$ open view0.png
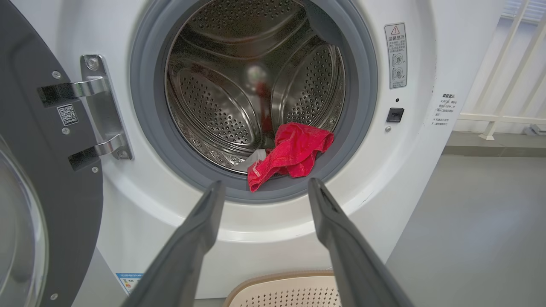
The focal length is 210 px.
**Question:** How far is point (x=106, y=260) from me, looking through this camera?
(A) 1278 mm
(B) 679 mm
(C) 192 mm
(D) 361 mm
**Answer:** D

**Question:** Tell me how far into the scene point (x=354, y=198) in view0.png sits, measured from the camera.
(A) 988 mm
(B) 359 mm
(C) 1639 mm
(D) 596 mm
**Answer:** B

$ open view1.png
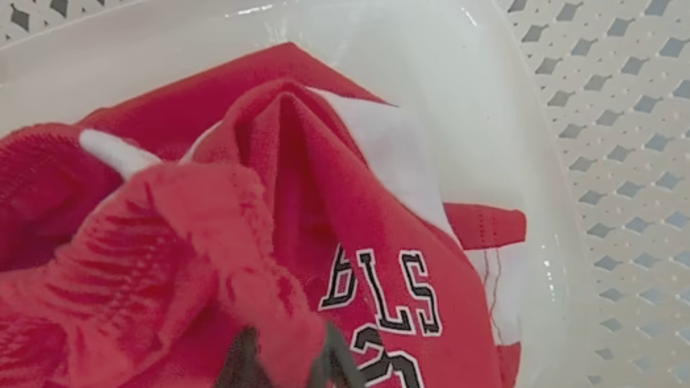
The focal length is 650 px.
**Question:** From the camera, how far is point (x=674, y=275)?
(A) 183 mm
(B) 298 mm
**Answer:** A

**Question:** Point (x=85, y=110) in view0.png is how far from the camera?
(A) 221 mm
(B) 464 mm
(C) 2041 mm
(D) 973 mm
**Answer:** A

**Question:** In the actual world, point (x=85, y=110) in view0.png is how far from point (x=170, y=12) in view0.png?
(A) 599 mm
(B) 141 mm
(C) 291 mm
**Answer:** B

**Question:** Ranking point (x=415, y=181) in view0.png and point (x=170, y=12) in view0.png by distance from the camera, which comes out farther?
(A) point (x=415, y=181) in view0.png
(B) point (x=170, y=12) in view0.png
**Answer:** A

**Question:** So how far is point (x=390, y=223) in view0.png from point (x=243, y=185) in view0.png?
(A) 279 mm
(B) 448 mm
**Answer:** A

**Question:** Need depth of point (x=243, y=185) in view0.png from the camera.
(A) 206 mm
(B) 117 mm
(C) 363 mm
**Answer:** C

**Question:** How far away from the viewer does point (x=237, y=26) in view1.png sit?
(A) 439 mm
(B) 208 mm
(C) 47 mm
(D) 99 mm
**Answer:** B

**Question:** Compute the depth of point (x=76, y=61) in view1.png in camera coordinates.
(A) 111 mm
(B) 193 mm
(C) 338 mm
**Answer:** B

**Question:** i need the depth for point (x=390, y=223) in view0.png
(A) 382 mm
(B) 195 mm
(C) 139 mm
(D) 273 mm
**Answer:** A

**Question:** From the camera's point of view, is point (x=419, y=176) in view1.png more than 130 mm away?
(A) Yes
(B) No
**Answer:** A

